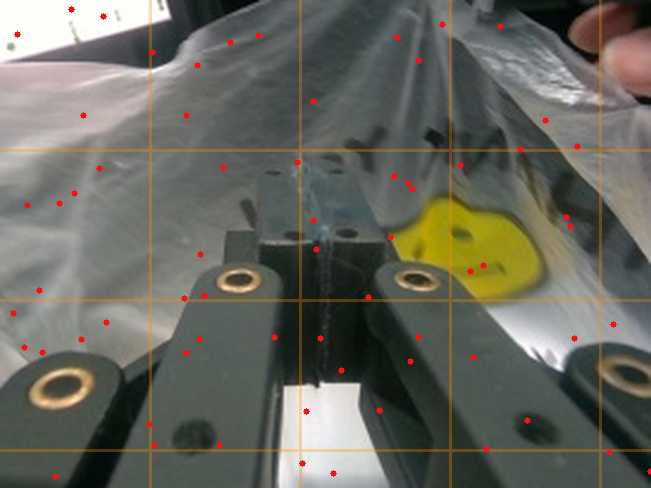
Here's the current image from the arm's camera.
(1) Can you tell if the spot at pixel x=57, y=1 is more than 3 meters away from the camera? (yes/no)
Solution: no
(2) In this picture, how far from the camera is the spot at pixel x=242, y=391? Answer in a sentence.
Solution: Looking through the camera, the spot at pixel x=242, y=391 is about 0.057 meters away.
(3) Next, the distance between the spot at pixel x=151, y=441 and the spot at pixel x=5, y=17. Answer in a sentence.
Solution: The real-world distance between the spot at pixel x=151, y=441 and the spot at pixel x=5, y=17 is approximately 1.614 meters.
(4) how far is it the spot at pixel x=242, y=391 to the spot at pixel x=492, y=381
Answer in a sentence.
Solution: Going straight from the spot at pixel x=242, y=391 to the spot at pixel x=492, y=381 covers 0.029 meters.
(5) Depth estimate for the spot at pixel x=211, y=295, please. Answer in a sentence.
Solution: The range from the camera to the spot at pixel x=211, y=295 is 0.075 meters.
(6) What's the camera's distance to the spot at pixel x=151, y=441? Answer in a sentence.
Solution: The camera is separated from the spot at pixel x=151, y=441 by 0.050 meters.
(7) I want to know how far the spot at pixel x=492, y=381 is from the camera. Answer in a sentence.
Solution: In camera coordinates, the spot at pixel x=492, y=381 has a depth of 0.062 meters.
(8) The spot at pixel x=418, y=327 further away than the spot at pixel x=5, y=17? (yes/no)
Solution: no
